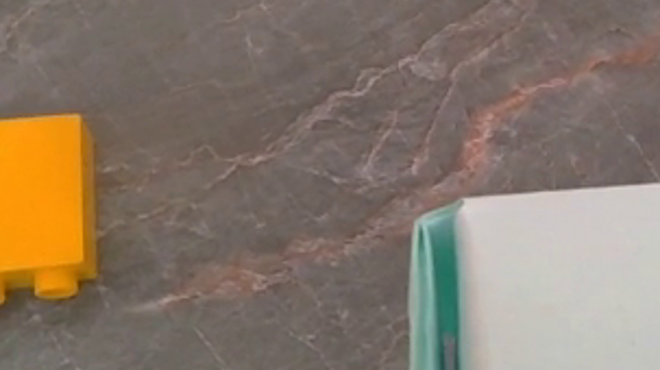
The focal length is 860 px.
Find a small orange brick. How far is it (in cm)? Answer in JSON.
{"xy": [14, 207], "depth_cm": 19.8}
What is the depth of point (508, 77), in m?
0.25
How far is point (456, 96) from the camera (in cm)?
24.7
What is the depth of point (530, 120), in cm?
24.7
